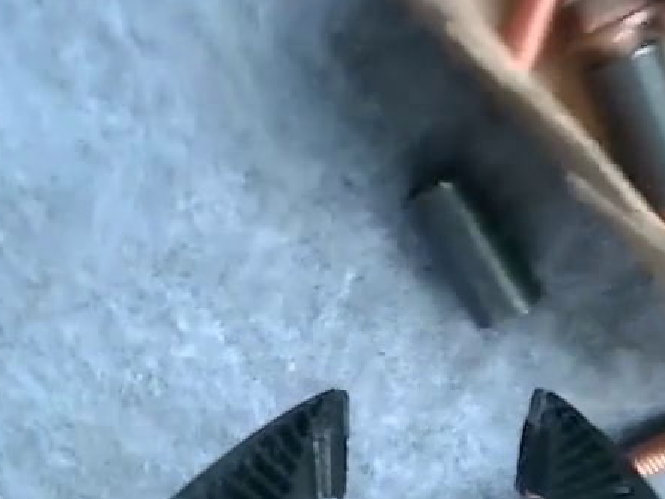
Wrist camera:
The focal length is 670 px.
Distance between the spot at (606, 273) and the spot at (219, 106) please
1. 6.1 cm 2. 25.5 cm 3. 9.8 cm 4. 15.8 cm

3.

Distance between the spot at (549, 210) and the spot at (409, 300) please
1. 6.5 cm 2. 4.0 cm

2.

Distance between the spot at (461, 231) and the spot at (315, 461) please
1. 10.9 cm 2. 3.1 cm 3. 5.8 cm

3.

In this image, is the spot at (606, 273) over 30 cm away from the camera?
1. No 2. Yes

1.

What's the distance from my viewpoint to the spot at (461, 231)?
1. 3.0 cm 2. 6.5 cm 3. 14.2 cm

3.

the spot at (315, 461) vs the spot at (549, 210), which is further away
1. the spot at (549, 210) 2. the spot at (315, 461)

1.

the depth at the spot at (409, 300)?
1. 16.0 cm 2. 62.6 cm 3. 123.6 cm 4. 31.7 cm

1.

Let me know the depth of the spot at (219, 106).
1. 29.5 cm 2. 15.5 cm

2.

